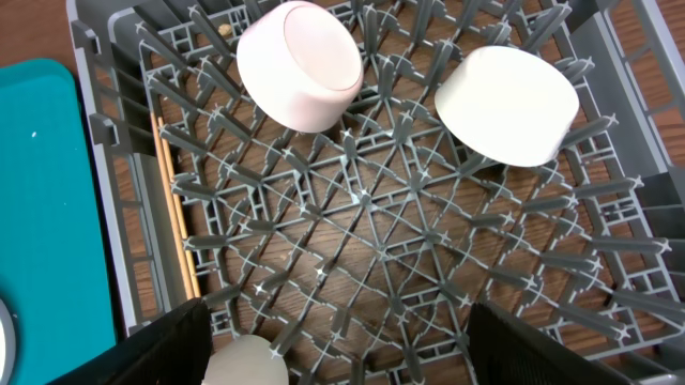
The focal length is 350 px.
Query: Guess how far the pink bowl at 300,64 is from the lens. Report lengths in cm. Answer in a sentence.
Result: The distance between the lens and the pink bowl at 300,64 is 27.7 cm.
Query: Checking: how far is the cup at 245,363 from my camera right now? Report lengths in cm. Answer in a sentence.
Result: The cup at 245,363 has a depth from the camera of 28.7 cm.
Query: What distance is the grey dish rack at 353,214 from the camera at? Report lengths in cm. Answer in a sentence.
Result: The camera is separated from the grey dish rack at 353,214 by 37.3 cm.
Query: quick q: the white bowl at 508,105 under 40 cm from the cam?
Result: yes
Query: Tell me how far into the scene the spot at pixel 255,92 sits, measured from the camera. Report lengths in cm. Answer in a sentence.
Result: The image puts the spot at pixel 255,92 at a depth of 29.2 cm.
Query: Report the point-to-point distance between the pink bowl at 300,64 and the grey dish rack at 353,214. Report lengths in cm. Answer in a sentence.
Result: The vector from the pink bowl at 300,64 to the grey dish rack at 353,214 has a length of 16.5 cm.
